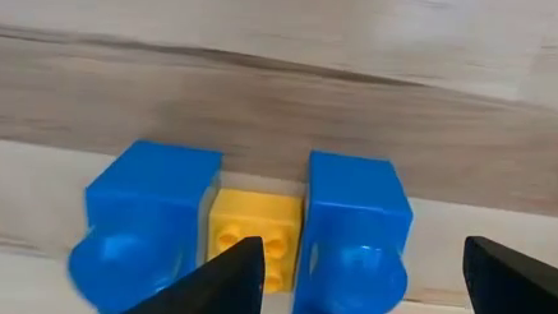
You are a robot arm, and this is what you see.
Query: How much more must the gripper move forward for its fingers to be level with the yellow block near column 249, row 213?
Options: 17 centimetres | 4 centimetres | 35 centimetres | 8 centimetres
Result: 4 centimetres
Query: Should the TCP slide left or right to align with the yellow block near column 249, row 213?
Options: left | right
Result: left
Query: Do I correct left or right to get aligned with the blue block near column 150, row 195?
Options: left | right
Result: left
